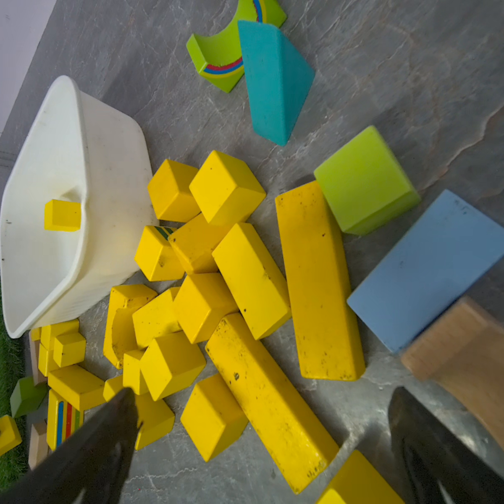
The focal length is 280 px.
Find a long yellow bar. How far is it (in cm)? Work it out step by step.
Location: (269, 402)
Endpoints: (247, 416), (291, 384)
Span in pixels = √((291 - 247)² + (416 - 384)²) = 54 px
Real span ≈ 3.2 cm
Distance from the camera = focal length · real span / span in pixels = 280 · 3.2 / 54 = 16.6 cm
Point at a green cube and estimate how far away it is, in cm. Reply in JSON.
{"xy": [364, 179], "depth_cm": 11.4}
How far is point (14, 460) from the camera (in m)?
0.447
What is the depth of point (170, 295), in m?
0.214
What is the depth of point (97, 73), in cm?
34.2
